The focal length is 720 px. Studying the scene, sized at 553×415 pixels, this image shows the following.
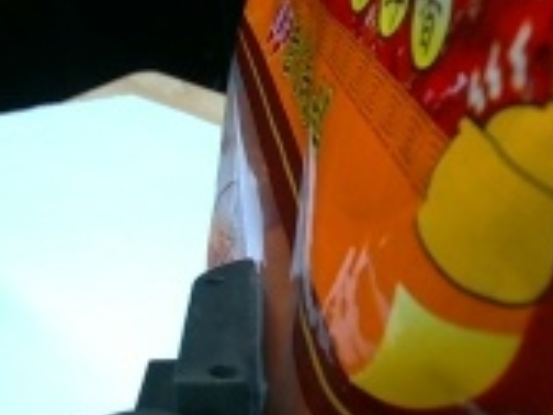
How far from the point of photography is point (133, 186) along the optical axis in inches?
20.76

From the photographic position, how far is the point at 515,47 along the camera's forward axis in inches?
1.90

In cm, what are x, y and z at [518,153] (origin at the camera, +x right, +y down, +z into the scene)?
(1.5, -0.3, 4.6)

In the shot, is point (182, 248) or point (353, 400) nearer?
point (353, 400)

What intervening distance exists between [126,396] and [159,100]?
38.6cm

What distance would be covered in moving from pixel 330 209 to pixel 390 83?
0.015 m

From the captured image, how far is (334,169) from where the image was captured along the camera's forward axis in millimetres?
75

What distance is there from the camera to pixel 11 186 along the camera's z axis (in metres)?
0.536

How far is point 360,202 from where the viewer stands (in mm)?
67

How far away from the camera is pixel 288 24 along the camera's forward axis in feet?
0.349

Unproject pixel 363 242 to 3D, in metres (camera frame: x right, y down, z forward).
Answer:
(0.008, 0.003, 0.065)

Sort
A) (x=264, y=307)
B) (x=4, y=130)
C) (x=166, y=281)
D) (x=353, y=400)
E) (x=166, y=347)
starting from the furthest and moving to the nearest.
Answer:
(x=4, y=130) → (x=166, y=281) → (x=166, y=347) → (x=264, y=307) → (x=353, y=400)

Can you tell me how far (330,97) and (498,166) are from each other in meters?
0.037

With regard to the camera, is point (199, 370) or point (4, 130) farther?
point (4, 130)

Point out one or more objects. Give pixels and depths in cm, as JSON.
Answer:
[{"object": "bag", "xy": [492, 205], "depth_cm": 4.8}]

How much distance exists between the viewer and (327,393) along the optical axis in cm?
6.9

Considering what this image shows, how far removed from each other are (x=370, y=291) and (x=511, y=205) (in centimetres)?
1.9

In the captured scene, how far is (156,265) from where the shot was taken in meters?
0.440
